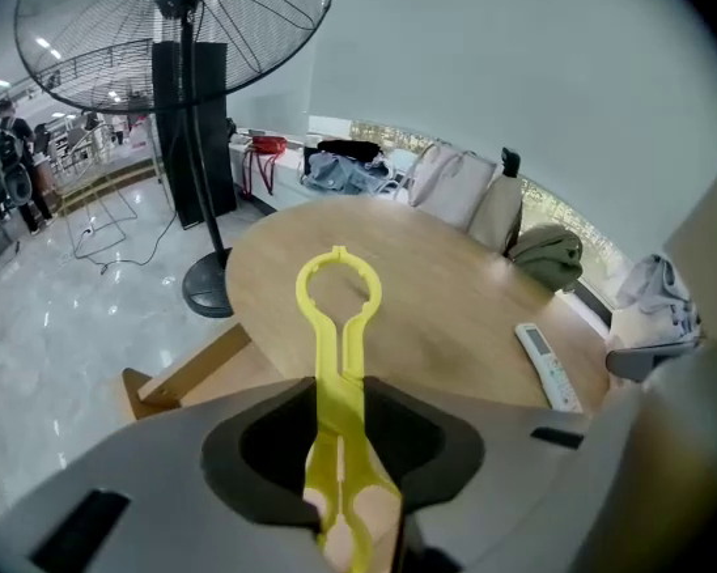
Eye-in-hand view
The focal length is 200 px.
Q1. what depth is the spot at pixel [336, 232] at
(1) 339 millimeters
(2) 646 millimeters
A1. (1) 339 millimeters

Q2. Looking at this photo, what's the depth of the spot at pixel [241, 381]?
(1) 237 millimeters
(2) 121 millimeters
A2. (1) 237 millimeters

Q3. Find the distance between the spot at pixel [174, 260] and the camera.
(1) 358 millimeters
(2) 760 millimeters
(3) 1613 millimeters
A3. (2) 760 millimeters

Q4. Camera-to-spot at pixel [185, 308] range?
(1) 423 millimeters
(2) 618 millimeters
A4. (2) 618 millimeters

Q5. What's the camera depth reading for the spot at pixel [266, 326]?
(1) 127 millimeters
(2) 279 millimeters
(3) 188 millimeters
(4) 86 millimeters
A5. (3) 188 millimeters

